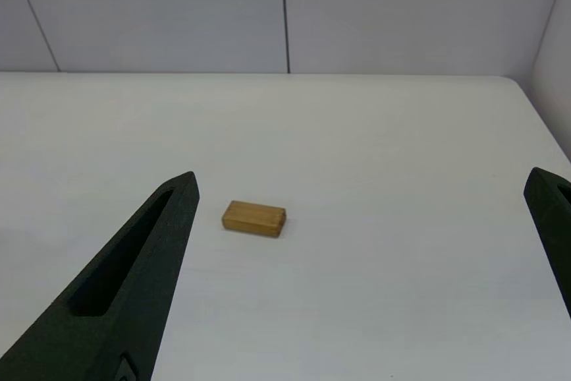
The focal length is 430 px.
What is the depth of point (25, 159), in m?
0.523
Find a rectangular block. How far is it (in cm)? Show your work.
Position in the image: (253, 217)
Endpoints: (223, 214), (284, 224)
Size in the image = sqrt((284 - 223)**2 + (224 - 214)**2) = 62 px
True size ~ 6.1 cm
Depth = focal length * true size / size in the image = 430 * 6.1 / 62 = 42.3 cm
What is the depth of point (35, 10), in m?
0.647
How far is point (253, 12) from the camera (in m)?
0.632
